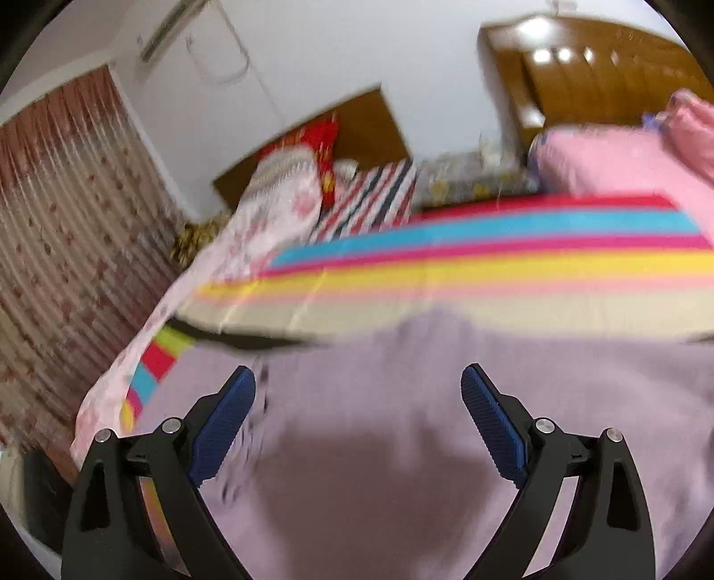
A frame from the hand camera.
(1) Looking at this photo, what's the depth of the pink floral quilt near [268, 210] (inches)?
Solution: Around 49.4in.
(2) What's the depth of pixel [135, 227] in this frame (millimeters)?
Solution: Estimated at 1643mm.
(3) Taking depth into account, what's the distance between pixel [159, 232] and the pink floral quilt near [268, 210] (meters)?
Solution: Best guess: 1.396m.
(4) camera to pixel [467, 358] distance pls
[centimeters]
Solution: Close to 21.5cm.
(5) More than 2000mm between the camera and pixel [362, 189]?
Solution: No.
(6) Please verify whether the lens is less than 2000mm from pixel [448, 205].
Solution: Yes.
